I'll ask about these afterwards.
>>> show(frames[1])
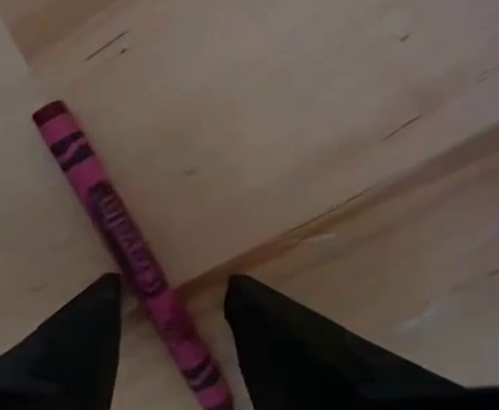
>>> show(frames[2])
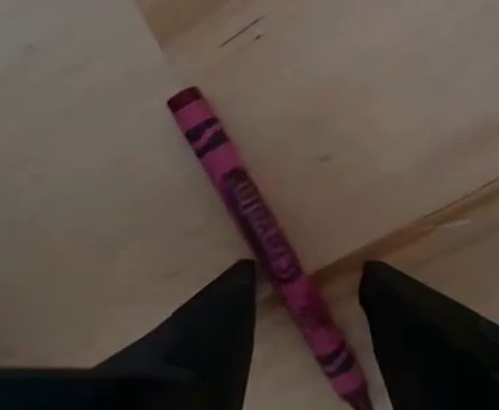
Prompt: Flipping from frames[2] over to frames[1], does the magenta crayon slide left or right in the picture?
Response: left

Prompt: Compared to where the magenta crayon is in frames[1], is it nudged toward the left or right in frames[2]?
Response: right

